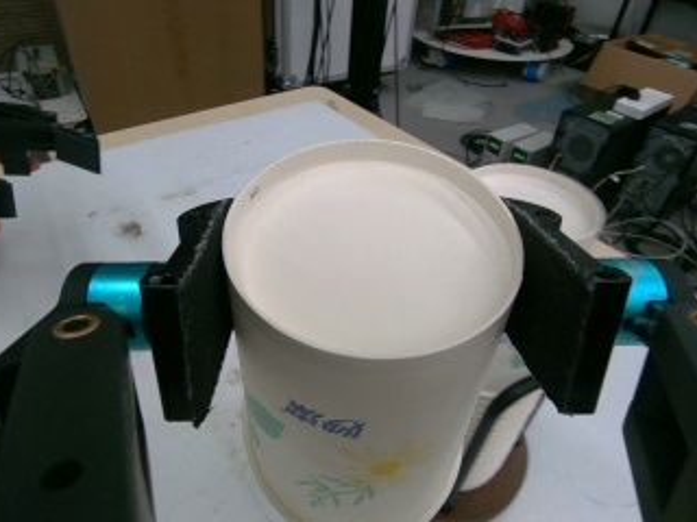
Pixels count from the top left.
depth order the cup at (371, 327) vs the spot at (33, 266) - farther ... the spot at (33, 266)
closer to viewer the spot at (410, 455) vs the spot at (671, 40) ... the spot at (410, 455)
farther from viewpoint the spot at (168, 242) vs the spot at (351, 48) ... the spot at (351, 48)
